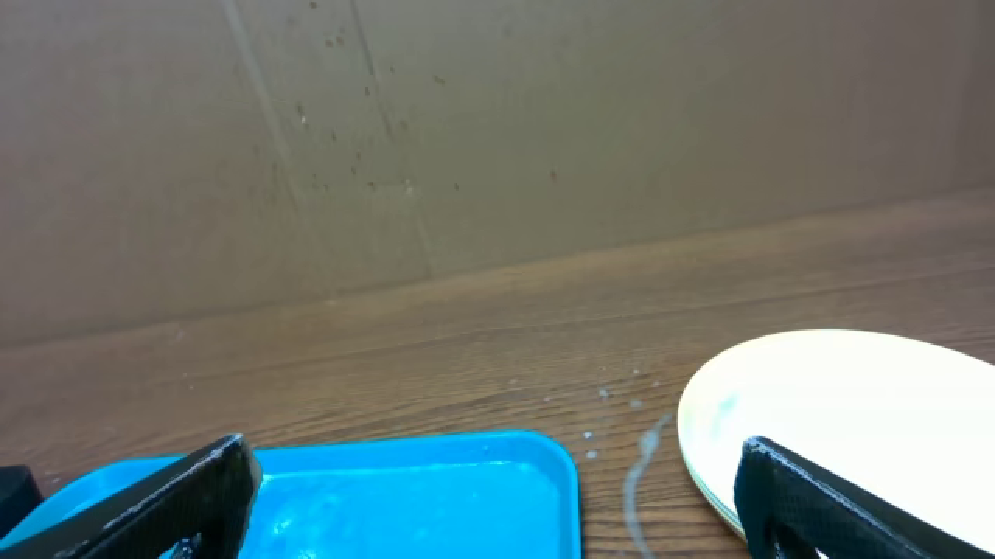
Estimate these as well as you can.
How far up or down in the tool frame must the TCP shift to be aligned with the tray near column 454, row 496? 19.0 cm down
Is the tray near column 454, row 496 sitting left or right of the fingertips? left
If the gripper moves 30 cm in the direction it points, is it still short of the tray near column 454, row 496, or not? nope
